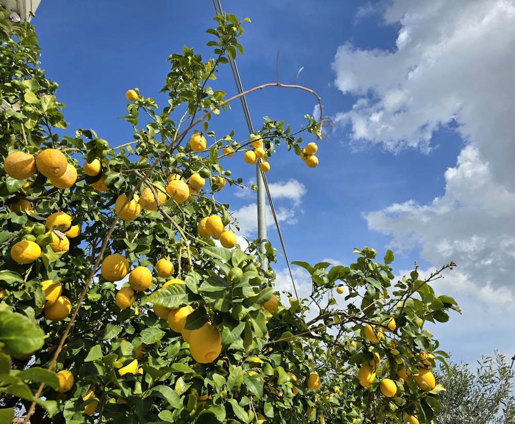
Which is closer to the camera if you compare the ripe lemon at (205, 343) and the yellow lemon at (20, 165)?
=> ripe lemon
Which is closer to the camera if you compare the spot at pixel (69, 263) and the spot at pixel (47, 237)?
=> spot at pixel (47, 237)
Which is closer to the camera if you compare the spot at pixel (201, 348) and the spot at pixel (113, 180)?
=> spot at pixel (201, 348)
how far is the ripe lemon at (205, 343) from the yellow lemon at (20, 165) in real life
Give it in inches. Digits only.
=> 25.0
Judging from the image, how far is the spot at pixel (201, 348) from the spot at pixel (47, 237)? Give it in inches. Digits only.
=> 19.4
